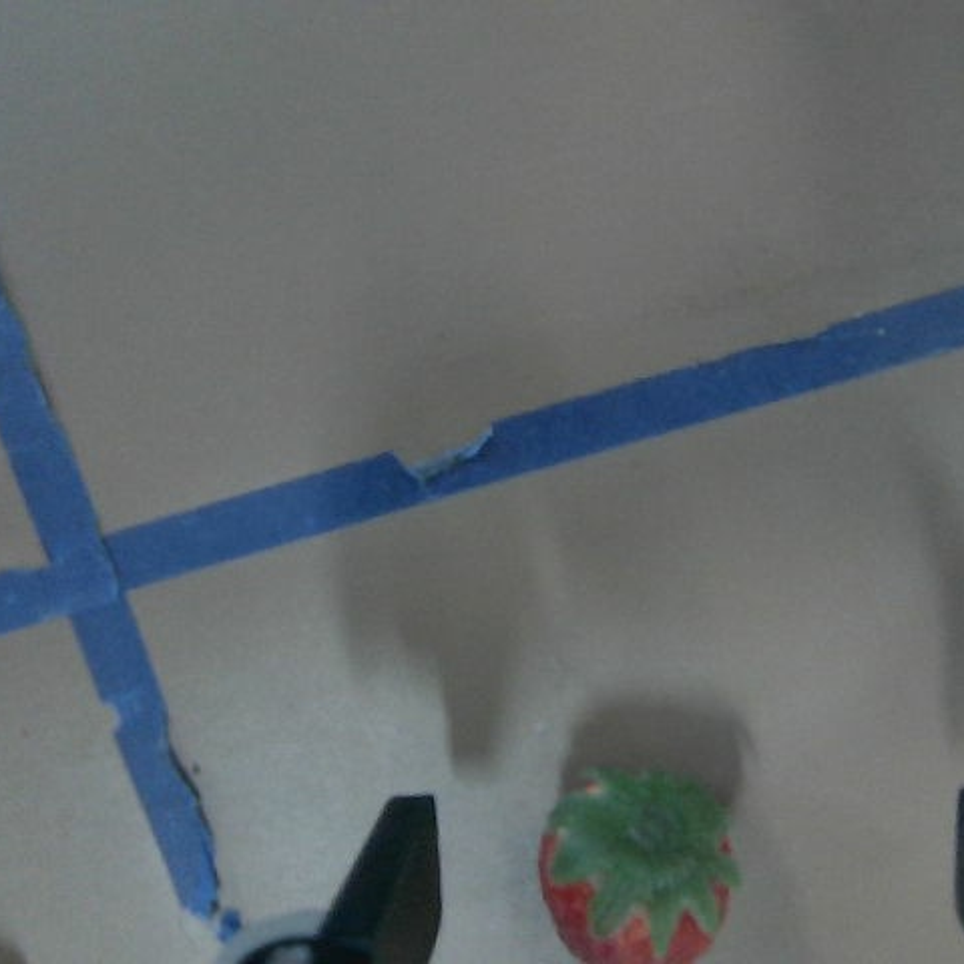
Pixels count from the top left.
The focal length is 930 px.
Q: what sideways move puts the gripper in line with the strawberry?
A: 9 mm left
